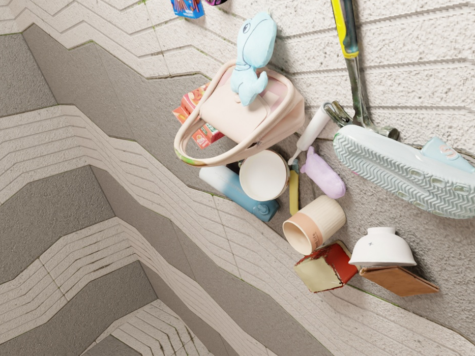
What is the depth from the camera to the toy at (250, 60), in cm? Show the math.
Edges: (261, 12), (244, 106)
Real span across the line of sight ≈ 16.5 cm
Span in pixels = sqrt((261 - 244)^2 + (106 - 12)^2) = 96 px
Focal length ≈ 470 px
Depth = focal length * real span / span in pixels = 470 * 16.5 / 96 = 80.8 cm
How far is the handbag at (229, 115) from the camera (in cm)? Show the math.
Edges: (184, 121), (304, 121)
Real span across the line of sight ≈ 22.1 cm
Span in pixels = 304 - 184 = 120 px
Depth = focal length * real span / span in pixels = 470 * 22.1 / 120 = 86.6 cm
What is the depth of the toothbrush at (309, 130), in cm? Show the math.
Edges: (330, 103), (289, 165)
Real span across the line of sight ≈ 14.2 cm
Span in pixels = sqrt((330 - 289)^2 + (165 - 103)^2) = 74 px
Depth = focal length * real span / span in pixels = 470 * 14.2 / 74 = 90.2 cm
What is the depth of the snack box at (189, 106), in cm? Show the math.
Edges: (188, 92), (214, 142)
Real span across the line of sight ≈ 12.3 cm
Span in pixels = sqrt((214 - 188)^2 + (142 - 92)^2) = 56 px
Depth = focal length * real span / span in pixels = 470 * 12.3 / 56 = 103.2 cm
